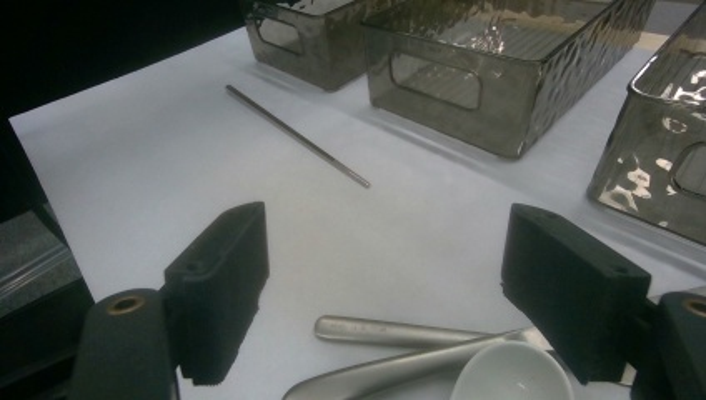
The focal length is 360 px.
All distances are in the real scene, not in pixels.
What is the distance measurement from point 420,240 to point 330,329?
0.256 ft

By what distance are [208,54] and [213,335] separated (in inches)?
19.88

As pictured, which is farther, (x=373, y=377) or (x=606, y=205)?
(x=606, y=205)

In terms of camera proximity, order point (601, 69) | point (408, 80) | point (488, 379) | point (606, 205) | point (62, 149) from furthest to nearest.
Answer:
point (62, 149)
point (601, 69)
point (408, 80)
point (606, 205)
point (488, 379)

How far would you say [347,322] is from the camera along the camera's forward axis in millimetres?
192

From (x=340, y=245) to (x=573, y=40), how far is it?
0.202 m

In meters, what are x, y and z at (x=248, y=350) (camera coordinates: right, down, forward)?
(-0.054, 0.079, 0.190)

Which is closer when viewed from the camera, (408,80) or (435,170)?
(435,170)

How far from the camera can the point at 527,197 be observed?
243 millimetres

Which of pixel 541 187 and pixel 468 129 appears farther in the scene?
pixel 468 129

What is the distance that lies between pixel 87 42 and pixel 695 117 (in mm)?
790

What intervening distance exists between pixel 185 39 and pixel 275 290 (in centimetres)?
61.6

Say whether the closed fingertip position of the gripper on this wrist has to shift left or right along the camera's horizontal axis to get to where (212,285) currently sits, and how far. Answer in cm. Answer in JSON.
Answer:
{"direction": "left", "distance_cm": 3.5}

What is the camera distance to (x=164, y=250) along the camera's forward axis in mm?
248

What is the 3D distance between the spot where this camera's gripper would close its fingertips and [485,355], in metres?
0.088

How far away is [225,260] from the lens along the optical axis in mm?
72

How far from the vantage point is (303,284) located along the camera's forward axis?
0.215 metres

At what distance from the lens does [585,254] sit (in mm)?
71

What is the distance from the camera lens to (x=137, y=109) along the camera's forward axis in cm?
40.2

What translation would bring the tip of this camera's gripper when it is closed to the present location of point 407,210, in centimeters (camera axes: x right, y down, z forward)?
(2.8, 0.1, 13.5)

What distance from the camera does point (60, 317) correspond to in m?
0.346

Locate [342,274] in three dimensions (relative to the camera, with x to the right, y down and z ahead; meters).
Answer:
(-0.006, 0.044, 0.217)

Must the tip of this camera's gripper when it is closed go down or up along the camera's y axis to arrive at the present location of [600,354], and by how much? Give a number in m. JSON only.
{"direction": "down", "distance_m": 0.022}

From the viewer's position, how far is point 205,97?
40.3 cm

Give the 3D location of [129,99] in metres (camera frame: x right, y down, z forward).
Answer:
(-0.262, -0.118, 0.422)

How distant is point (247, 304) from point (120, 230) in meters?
0.235

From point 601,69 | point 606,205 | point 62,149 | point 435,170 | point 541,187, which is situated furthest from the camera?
point 62,149
